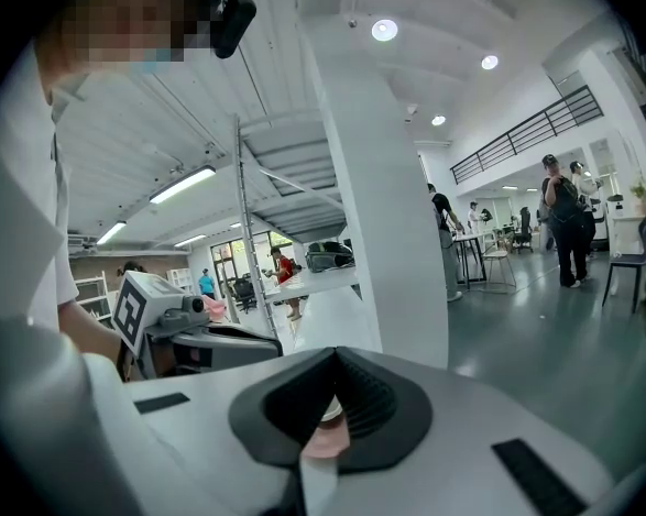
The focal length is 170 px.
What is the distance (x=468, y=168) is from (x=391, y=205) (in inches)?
251.19

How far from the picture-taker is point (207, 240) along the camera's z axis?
14.094ft

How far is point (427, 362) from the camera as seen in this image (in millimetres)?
461

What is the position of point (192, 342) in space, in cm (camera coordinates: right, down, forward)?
(-11.7, 7.3, 11.6)

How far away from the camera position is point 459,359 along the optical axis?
2.929 feet

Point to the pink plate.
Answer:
(324, 440)

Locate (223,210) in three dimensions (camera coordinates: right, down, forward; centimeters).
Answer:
(-240.6, -115.1, 367.5)

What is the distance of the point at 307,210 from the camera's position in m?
0.982

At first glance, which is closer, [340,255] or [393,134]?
[393,134]

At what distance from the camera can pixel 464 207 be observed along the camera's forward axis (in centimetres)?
441.2

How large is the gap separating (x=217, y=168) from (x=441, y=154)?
6648mm

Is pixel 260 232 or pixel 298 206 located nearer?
pixel 298 206

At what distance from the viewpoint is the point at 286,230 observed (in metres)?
1.389

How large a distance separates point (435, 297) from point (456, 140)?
6.841 meters

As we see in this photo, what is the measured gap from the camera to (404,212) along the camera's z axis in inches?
17.66

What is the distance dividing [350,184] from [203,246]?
524.9cm

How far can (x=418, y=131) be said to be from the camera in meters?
4.064
